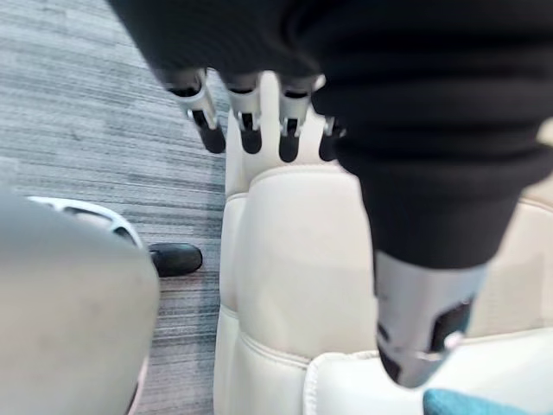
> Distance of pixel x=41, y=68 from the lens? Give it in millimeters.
509
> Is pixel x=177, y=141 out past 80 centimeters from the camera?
no
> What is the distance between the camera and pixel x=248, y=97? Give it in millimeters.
132
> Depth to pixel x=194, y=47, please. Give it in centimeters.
6.7
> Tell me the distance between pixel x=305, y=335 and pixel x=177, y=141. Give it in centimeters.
50.9
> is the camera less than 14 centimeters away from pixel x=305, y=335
no
